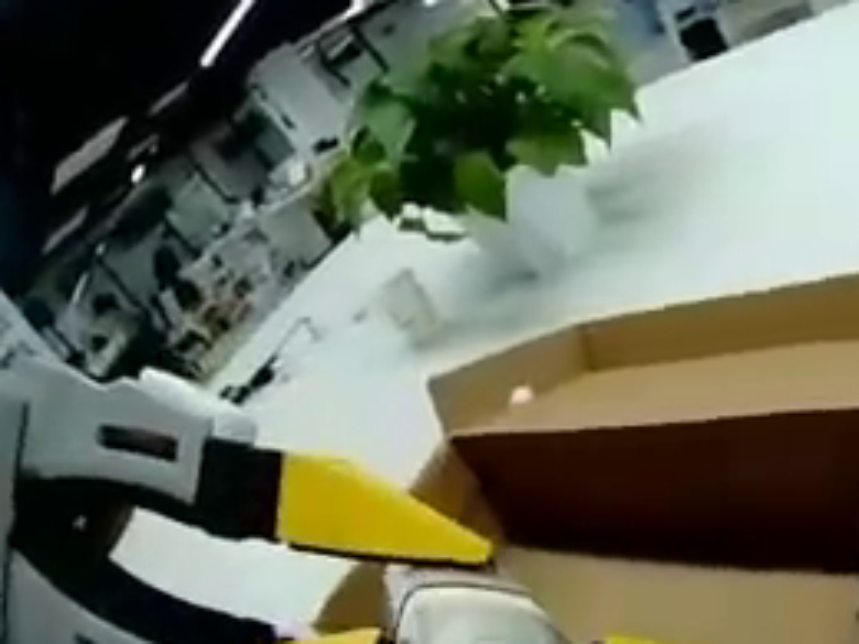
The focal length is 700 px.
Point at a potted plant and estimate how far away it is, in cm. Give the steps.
Position in the image: (470, 133)
Edges: (366, 96), (590, 151)
Apparent size = √((590 − 366)² + (151 − 96)²) = 231 px
True size ≈ 24.4 cm
Depth = focal length × true size ÷ apparent size = 700 × 24.4 ÷ 231 = 73.9 cm
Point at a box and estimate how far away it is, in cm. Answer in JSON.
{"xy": [705, 473], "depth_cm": 31.7}
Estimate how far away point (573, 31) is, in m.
0.728
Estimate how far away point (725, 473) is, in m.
0.308
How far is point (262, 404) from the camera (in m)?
1.153
